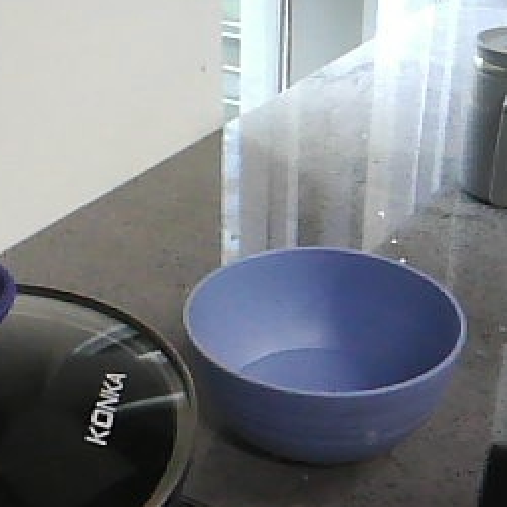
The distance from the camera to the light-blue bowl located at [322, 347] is 59 cm.
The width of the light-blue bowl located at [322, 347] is 13 cm.
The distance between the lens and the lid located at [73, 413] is 30 cm.
